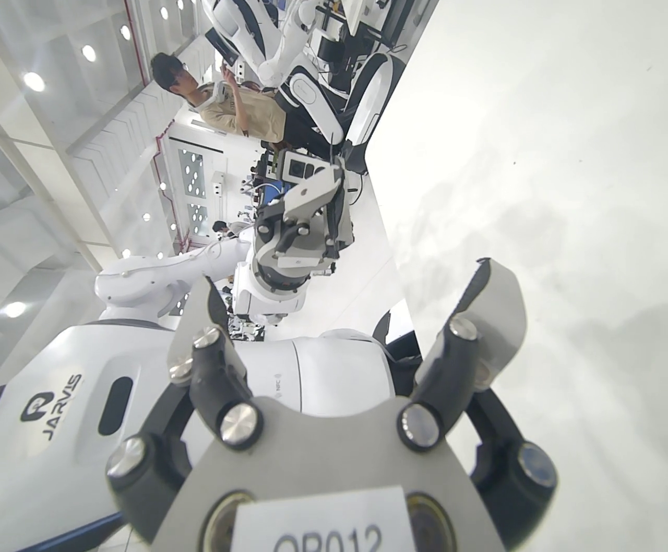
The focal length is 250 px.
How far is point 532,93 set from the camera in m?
0.213

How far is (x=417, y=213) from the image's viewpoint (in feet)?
1.116

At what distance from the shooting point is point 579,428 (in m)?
0.155

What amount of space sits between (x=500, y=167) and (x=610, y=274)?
5.16 inches

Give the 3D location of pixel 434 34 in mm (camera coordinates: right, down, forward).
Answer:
(145, -349, 359)

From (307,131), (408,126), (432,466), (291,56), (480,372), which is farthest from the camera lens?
(307,131)

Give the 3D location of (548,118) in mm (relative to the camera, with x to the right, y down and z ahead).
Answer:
(176, -121, 198)

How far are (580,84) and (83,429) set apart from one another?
624mm

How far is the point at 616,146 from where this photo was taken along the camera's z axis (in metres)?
0.158

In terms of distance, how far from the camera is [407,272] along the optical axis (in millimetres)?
341

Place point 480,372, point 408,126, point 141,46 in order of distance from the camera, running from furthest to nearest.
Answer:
1. point 141,46
2. point 408,126
3. point 480,372

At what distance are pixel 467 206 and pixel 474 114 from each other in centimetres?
10.9

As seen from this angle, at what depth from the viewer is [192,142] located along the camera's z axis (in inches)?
181.68

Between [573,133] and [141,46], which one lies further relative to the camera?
[141,46]

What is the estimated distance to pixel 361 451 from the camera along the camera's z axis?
5.1 cm

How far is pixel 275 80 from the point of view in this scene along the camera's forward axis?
3.977 ft

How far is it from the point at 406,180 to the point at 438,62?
16.6 centimetres

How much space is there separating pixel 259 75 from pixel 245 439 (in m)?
1.530

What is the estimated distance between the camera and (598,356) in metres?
0.152

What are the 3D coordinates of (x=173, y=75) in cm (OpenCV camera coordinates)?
(-103.1, -116.5, 144.2)

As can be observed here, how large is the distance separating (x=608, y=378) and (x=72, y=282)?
5.935 metres

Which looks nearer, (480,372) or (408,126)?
(480,372)
